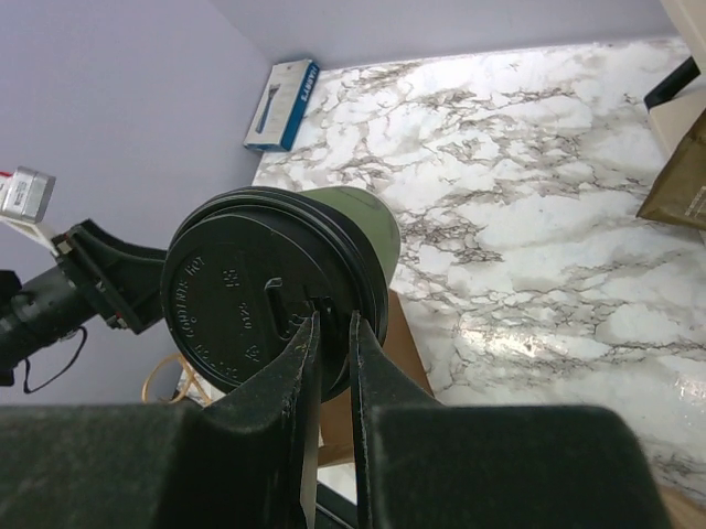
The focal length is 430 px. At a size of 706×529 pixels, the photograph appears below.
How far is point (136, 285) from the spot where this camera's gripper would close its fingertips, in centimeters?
29.5

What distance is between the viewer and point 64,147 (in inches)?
26.00

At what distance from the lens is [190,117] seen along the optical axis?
81.4cm

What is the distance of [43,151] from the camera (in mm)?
641

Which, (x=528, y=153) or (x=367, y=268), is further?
(x=528, y=153)

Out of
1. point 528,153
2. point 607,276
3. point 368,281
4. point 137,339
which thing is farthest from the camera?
point 137,339

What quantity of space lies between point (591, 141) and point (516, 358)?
0.30m

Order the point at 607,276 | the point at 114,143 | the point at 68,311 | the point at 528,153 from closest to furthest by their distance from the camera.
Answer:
the point at 68,311, the point at 607,276, the point at 528,153, the point at 114,143

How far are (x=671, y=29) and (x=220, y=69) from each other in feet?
2.42

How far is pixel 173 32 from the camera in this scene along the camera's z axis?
0.76 m

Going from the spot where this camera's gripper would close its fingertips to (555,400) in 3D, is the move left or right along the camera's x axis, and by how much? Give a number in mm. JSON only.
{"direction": "right", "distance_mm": 238}

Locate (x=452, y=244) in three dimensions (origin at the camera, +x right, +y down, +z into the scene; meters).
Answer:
(0.140, -0.033, 0.626)

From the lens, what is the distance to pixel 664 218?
448 mm

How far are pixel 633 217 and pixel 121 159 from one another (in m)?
0.77

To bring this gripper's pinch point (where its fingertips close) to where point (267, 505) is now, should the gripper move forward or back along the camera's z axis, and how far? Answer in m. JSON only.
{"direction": "back", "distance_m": 0.094}

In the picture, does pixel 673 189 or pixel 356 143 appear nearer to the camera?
pixel 673 189

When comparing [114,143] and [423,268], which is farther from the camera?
[114,143]

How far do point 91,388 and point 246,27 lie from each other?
739 millimetres

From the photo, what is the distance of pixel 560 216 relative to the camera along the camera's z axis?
0.56m

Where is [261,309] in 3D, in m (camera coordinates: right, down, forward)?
(-0.033, 0.015, 0.152)

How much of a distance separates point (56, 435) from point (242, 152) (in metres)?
0.95

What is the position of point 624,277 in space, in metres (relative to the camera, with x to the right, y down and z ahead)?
(0.312, 0.012, 0.498)

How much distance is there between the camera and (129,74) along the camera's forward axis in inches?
28.19

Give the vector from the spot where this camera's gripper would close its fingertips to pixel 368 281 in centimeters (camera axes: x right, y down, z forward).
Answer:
(1.1, -1.4, 0.2)

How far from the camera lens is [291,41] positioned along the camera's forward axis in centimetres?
84.6

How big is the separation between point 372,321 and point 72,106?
2.371 feet

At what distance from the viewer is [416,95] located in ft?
2.43
